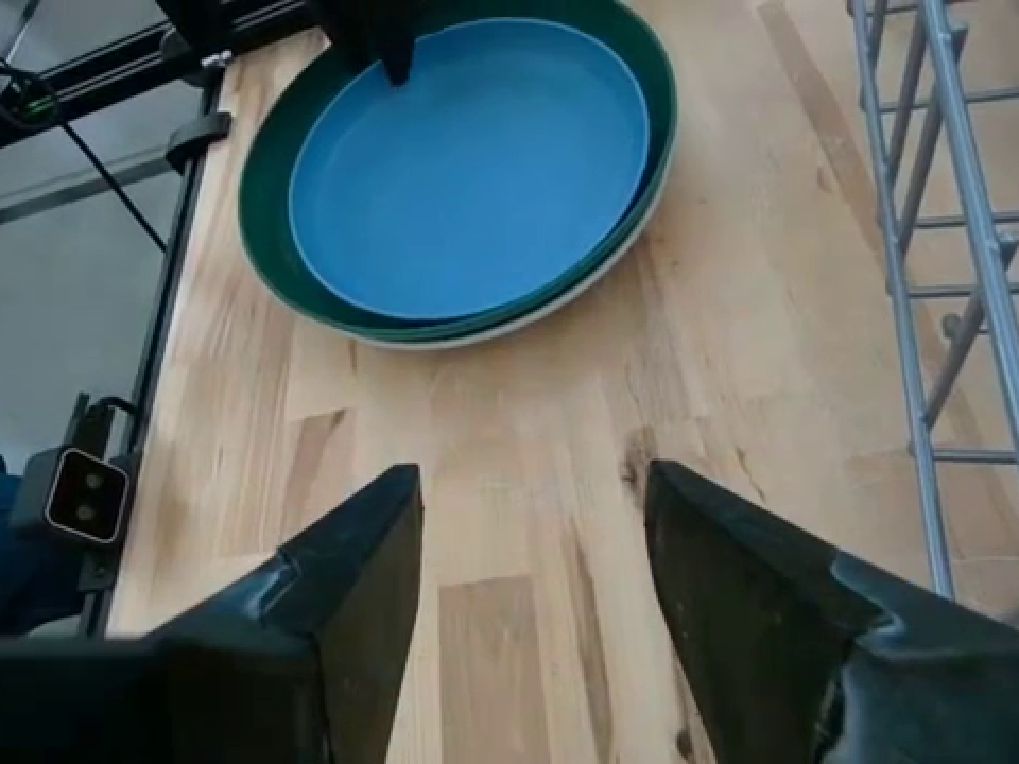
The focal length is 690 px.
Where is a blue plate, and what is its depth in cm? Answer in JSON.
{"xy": [465, 179], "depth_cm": 40.1}
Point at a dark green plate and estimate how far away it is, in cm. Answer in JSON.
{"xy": [300, 287], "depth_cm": 37.8}
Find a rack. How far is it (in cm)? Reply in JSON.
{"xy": [990, 296], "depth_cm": 13.3}
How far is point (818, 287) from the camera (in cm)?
31.6
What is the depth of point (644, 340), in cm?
33.3
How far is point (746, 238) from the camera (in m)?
0.340
